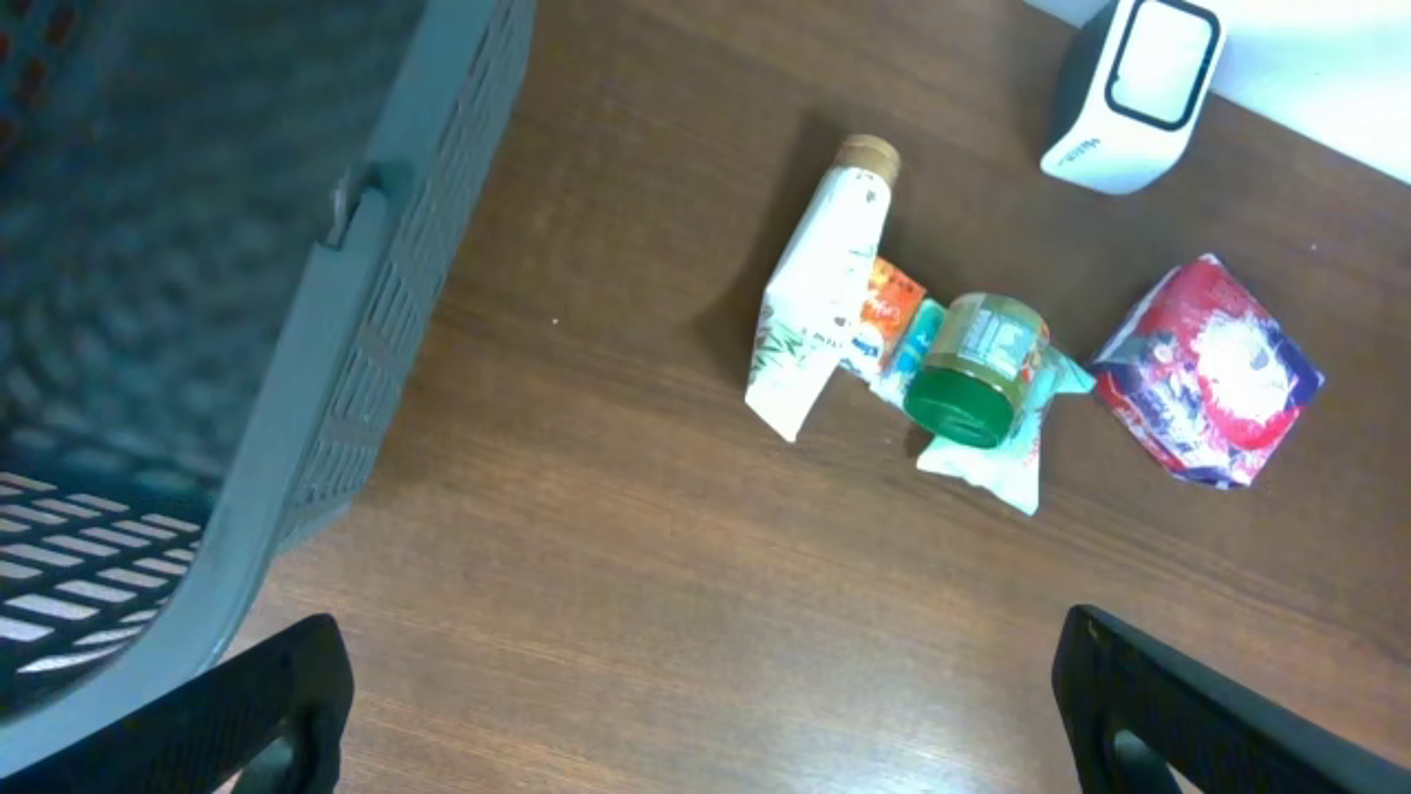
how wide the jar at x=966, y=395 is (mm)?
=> 66 millimeters
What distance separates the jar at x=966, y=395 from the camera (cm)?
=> 43.5 centimeters
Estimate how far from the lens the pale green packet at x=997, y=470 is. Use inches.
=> 19.0 inches
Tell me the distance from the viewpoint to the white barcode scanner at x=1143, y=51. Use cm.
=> 50.6 centimeters
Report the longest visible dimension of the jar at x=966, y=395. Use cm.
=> 9.6 centimeters
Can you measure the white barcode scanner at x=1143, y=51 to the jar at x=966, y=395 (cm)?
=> 29.9 centimeters
